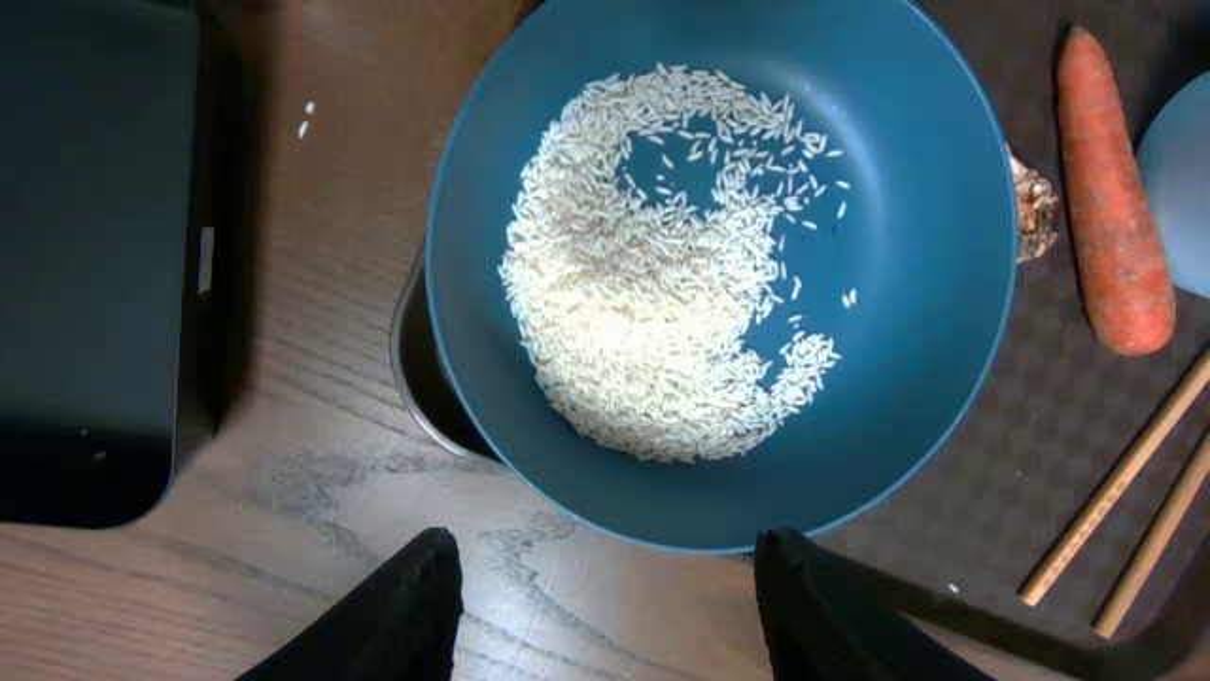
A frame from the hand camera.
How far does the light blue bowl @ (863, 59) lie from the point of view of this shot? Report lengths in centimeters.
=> 21.8 centimeters
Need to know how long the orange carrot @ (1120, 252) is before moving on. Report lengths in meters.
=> 0.132 meters
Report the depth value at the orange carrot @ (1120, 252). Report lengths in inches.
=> 9.7 inches
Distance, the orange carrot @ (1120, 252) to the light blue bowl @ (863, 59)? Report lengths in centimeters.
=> 13.6 centimeters
